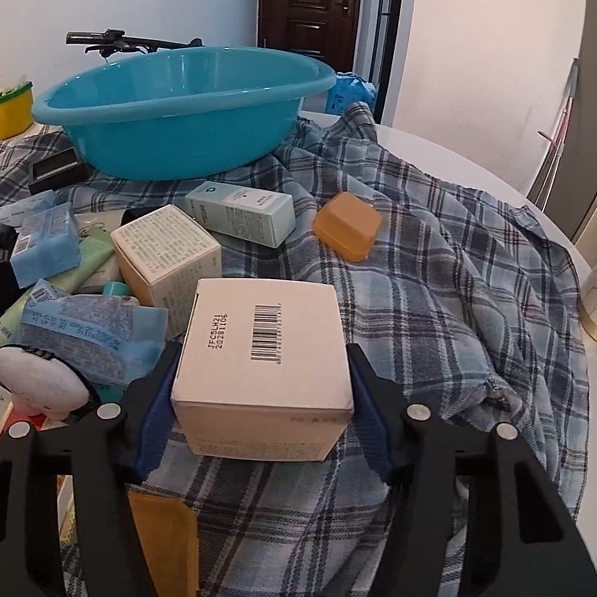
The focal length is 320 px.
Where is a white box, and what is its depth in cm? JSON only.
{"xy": [263, 360], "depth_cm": 10.2}
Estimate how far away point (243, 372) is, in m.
0.10
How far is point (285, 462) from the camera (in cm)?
12.6
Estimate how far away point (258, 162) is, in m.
0.31
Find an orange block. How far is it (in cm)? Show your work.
Pixel: (348, 226)
Opposite edges: (323, 205), (373, 245)
Apparent size = √((373 − 323)² + (245 − 205)²) = 64 px
True size ≈ 4.2 cm
Depth = focal length × true size / apparent size = 320 × 4.2 / 64 = 21.0 cm
